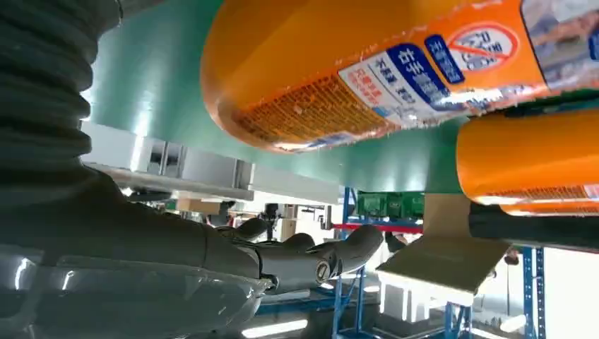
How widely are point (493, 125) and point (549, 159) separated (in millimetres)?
47

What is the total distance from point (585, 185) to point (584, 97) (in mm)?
61

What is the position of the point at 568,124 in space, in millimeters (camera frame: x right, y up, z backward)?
(178, 31, -199)

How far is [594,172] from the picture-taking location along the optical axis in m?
0.20

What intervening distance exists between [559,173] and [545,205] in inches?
1.92

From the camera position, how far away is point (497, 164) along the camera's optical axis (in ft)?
0.77

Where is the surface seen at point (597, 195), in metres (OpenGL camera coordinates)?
(0.211, -0.017, -0.215)

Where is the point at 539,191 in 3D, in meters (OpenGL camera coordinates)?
(0.183, -0.015, -0.231)

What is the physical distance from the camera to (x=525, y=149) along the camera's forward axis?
0.22m

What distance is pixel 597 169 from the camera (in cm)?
19.6

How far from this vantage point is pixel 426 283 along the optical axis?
624mm

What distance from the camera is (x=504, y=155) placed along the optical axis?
22.8 centimetres

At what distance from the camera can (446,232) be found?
0.79m

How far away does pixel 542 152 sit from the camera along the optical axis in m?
0.21

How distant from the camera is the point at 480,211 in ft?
1.88
